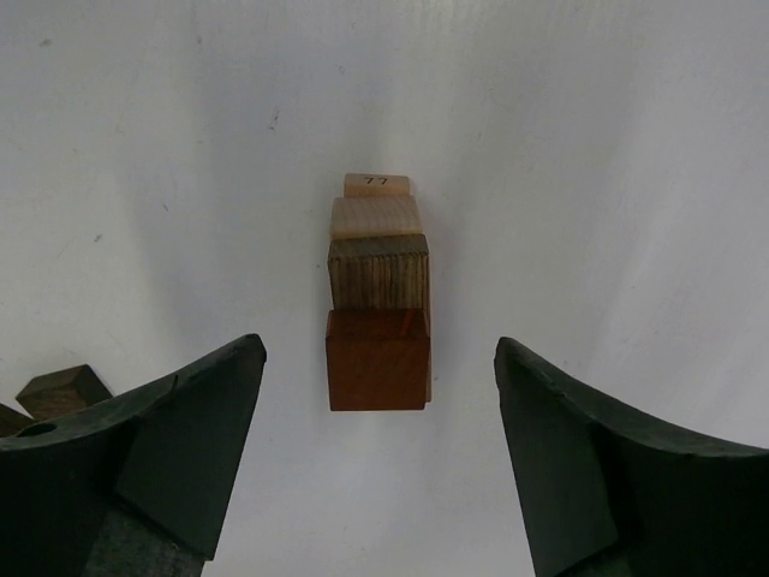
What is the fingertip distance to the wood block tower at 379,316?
1.3cm
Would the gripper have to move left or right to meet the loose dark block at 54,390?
left
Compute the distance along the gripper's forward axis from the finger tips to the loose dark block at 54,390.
1.8cm
